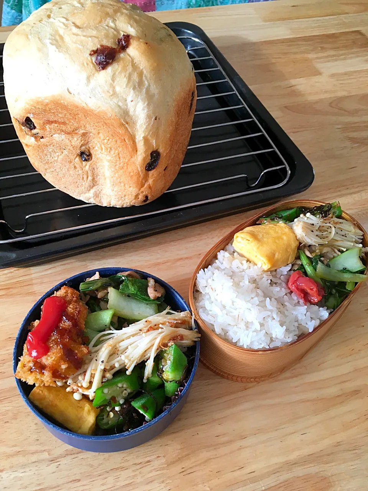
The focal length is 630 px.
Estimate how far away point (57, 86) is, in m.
0.519
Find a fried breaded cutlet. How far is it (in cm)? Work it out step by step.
Location: (58, 346)
Edges: (38, 384), (82, 302)
Apparent span = sqrt((82 - 38)^2 + (384 - 302)^2) = 93 px
Actual span ≈ 6.9 cm
Depth = focal length * actual span / apparent span = 630 * 6.9 / 93 = 46.7 cm
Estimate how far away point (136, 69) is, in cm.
51.2
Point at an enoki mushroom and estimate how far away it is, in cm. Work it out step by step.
Location: (131, 348)
Edges: (68, 382), (191, 317)
Apparent span = sqrt((191 - 68)^2 + (382 - 317)^2) = 139 px
Actual span ≈ 10.7 cm
Depth = focal length * actual span / apparent span = 630 * 10.7 / 139 = 48.5 cm
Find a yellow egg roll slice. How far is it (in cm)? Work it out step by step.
Location: (66, 408)
Edges: (32, 389), (95, 424)
Apparent span = sqrt((95 - 32)^2 + (424 - 389)^2) = 72 px
Actual span ≈ 5.2 cm
Depth = focal length * actual span / apparent span = 630 * 5.2 / 72 = 45.5 cm
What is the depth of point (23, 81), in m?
0.528
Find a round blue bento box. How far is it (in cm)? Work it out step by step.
Location: (122, 437)
Edges: (82, 273), (120, 450)
Apparent span = sqrt((120 - 82)^2 + (450 - 273)^2) = 181 px
Actual span ≈ 13.3 cm
Depth = focal length * actual span / apparent span = 630 * 13.3 / 181 = 46.3 cm
